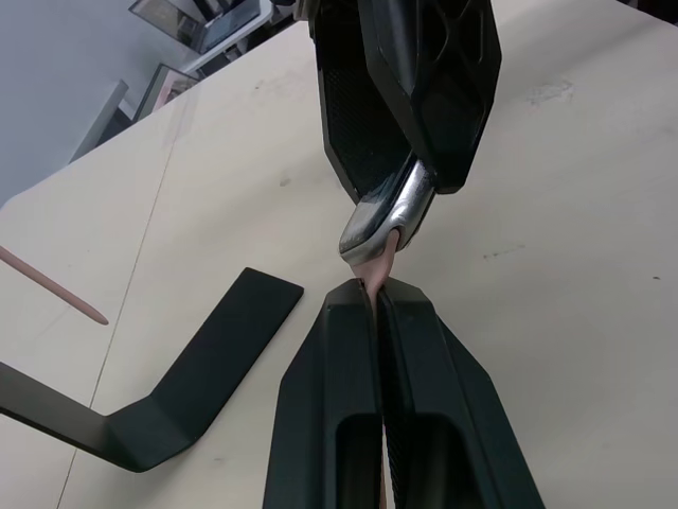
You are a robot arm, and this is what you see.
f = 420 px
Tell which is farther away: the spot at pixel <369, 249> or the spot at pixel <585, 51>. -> spot at pixel <585, 51>
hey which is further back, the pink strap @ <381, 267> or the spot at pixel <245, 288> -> spot at pixel <245, 288>
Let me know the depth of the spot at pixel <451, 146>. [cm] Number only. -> 8.6
